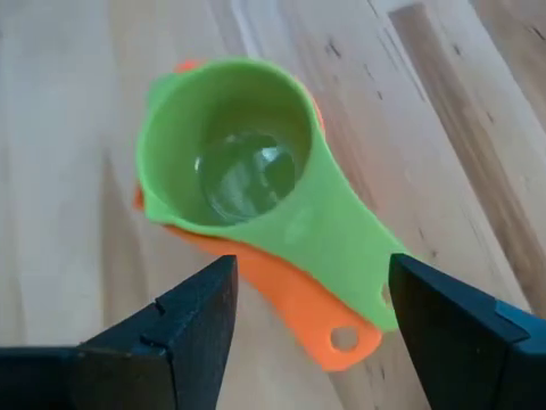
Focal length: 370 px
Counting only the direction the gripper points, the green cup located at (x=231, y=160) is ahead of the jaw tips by 4.1 inches.
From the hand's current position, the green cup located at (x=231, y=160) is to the left.
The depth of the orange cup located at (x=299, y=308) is 5.6 inches.
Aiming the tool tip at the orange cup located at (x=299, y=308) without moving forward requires 0.2 inches to the left and 1.2 inches down.
